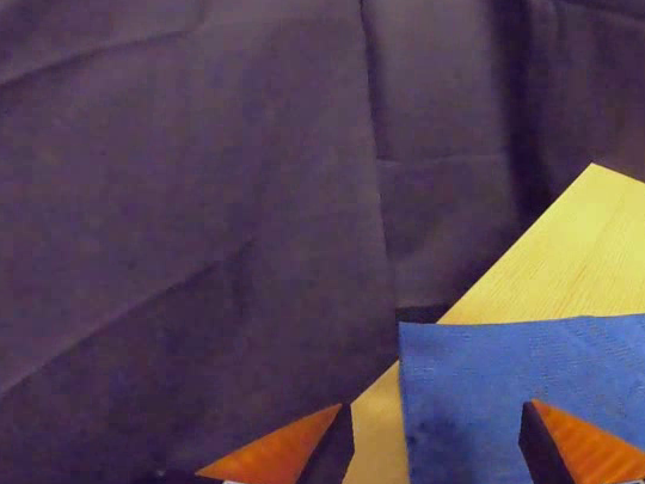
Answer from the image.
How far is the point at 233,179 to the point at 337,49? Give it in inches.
Approximately 10 in.

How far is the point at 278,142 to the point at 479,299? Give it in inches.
Approximately 14 in.

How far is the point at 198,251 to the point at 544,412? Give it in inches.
Approximately 19 in.

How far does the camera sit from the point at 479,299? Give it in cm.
The depth is 26 cm.

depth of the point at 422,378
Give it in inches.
Estimated at 8 in.

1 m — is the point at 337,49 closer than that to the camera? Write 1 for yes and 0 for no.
1

